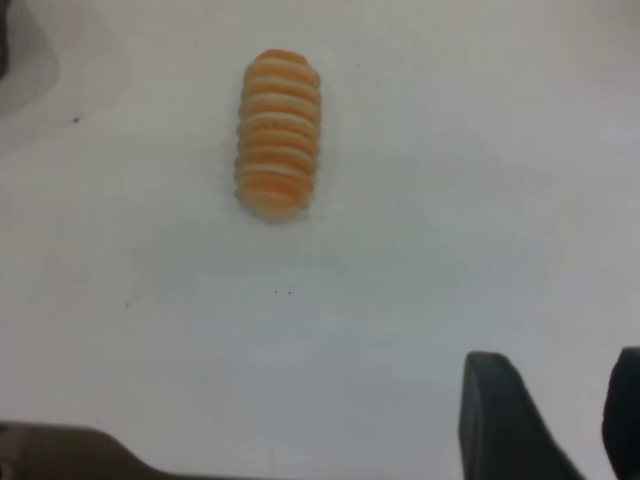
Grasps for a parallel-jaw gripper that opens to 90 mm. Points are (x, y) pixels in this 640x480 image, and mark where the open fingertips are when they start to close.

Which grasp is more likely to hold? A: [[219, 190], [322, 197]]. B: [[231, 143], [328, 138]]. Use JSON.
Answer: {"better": "B", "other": "off_balance"}

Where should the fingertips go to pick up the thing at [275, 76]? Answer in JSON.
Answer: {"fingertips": [[225, 137], [332, 139]]}

